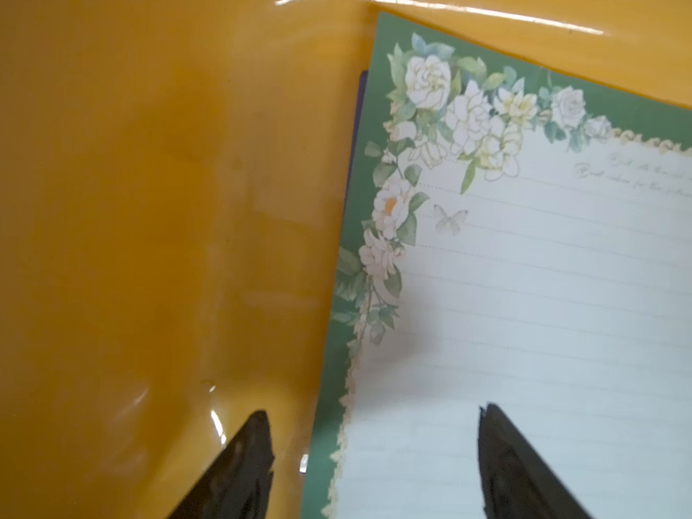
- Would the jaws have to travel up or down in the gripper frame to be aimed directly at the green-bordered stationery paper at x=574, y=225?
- It's up.
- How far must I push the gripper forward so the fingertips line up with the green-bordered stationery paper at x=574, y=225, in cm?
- 4.3 cm in the pointing direction.
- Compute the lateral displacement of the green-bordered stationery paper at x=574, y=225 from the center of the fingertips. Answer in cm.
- Best guess: 6.7 cm right.
